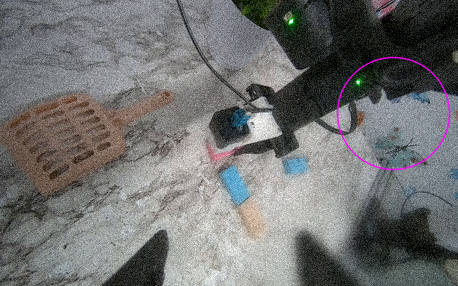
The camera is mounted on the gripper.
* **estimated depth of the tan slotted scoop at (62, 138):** 18.2 cm
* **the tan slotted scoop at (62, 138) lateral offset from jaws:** left 19.1 cm
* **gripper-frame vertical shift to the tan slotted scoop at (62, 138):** up 1.3 cm
